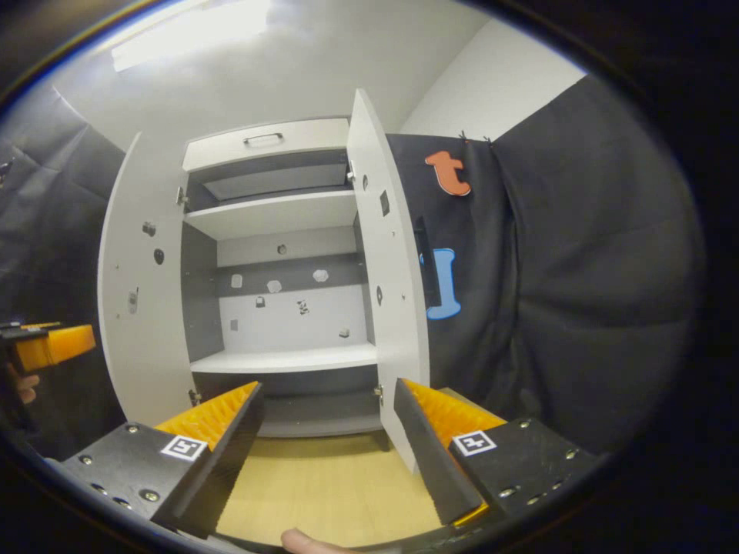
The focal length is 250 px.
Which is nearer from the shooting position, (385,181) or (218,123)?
(385,181)

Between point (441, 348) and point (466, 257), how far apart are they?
428 millimetres

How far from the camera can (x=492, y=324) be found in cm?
94.7

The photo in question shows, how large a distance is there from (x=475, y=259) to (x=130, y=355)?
1.117 metres

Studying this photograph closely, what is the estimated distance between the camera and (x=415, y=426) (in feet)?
0.339

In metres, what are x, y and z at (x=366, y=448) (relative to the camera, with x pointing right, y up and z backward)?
(0.017, -0.541, -0.533)

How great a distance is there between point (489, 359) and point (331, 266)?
825 millimetres

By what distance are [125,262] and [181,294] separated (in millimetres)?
232

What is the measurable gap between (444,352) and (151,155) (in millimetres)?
1185

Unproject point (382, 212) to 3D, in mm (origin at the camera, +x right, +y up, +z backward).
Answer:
(22, 114, -375)

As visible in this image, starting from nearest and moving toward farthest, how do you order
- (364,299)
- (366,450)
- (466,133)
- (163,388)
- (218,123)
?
(163,388) < (366,450) < (364,299) < (466,133) < (218,123)

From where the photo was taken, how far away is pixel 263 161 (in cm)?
56.8

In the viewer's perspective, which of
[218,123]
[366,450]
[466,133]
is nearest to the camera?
[366,450]

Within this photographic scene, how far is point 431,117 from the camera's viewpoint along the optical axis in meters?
1.559

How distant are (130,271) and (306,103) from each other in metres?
2.075

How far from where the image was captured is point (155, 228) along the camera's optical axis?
358 millimetres

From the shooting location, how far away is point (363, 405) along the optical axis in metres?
0.730

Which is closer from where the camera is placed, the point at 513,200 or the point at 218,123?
the point at 513,200

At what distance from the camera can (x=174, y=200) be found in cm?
43.5

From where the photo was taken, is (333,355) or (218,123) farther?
(218,123)

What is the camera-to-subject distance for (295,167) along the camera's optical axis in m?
0.636

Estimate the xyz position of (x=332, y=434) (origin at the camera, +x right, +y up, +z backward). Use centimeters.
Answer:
(-7.8, -48.6, -54.0)

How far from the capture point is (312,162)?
2.067 feet
